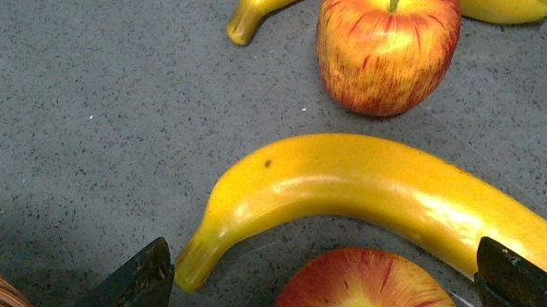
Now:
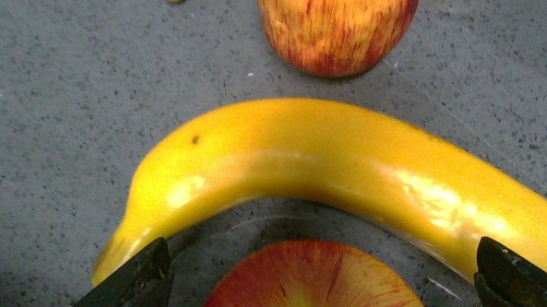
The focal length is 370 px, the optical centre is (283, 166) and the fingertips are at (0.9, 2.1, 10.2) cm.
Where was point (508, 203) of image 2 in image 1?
[524, 228]
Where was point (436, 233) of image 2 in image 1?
[464, 250]
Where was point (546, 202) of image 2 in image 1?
out of view
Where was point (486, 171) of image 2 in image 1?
[506, 201]
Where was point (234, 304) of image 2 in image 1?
[308, 292]
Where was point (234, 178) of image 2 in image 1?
[298, 197]
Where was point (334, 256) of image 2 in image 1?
[385, 260]
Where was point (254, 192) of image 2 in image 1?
[310, 209]
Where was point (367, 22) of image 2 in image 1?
[411, 76]
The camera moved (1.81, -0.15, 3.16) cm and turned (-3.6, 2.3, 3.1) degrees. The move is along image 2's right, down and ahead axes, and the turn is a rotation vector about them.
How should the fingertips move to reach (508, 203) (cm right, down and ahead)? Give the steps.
Match in image 1: (524, 228)
Lens distortion: small
Corrected for the turn = (524, 228) rotated by (3.6, -2.3, -3.1) degrees = (504, 191)
Disparity in y = 191 - 203 = -12 px
Pixels from centre = 191 - 166 = 25 px
Depth = (focal length * move down - pixels from centre * move ahead) / disparity = (370 * (-0.15) - 25 * 3.16) / (-12) = (-55.5 - 79) / (-12) = -134.5 / (-12) = 11.2 cm
Right of the camera = (x - centre x) * depth / focal length = (508 - 283) * 11.2 / 370 = 6.8 cm
Down from the camera = (y - centre y) * depth / focal length = (203 - 166) * 11.2 / 370 = 1.1 cm
Offset = (right, down, depth) - fingertips = (6.8, 1.1, 11.2) - (0.9, 2.1, 10.2) = (5.9, -1.0, 1.0) cm
Between the fingers? no
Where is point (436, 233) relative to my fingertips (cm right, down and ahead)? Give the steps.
Match in image 1: (464, 250)
Lens distortion: small
Corrected for the turn = (464, 250) rotated by (3.6, -2.3, -3.1) degrees = (448, 215)
Disparity in y = 215 - 233 = -18 px
Pixels from centre = 215 - 166 = 49 px
Depth = (focal length * move down - pixels from centre * move ahead) / disparity = (370 * (-0.15) - 49 * 3.16) / (-18) = (-55.5 - 154.84) / (-18) = -210.34 / (-18) = 11.7 cm
Right of the camera = (x - centre x) * depth / focal length = (436 - 283) * 11.7 / 370 = 4.8 cm
Down from the camera = (y - centre y) * depth / focal length = (233 - 166) * 11.7 / 370 = 2.1 cm
Offset = (right, down, depth) - fingertips = (4.8, 2.1, 11.7) - (0.9, 2.1, 10.2) = (3.9, 0.0, 1.5) cm
Between the fingers? maybe
